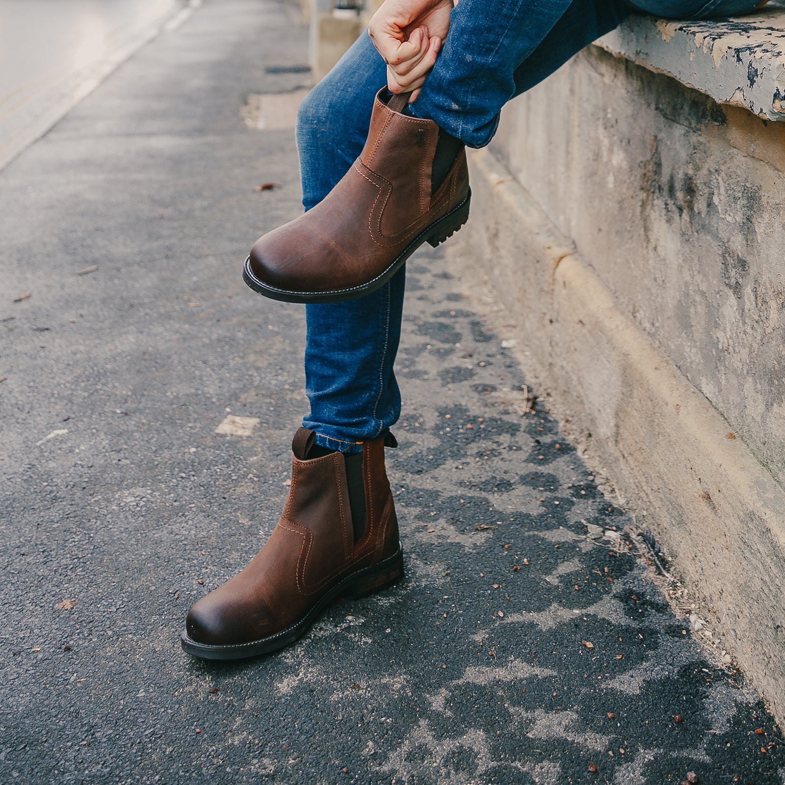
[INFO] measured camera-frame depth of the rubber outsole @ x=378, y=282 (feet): 4.7
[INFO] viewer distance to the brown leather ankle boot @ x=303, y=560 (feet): 5.2
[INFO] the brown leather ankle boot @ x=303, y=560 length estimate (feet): 1.2
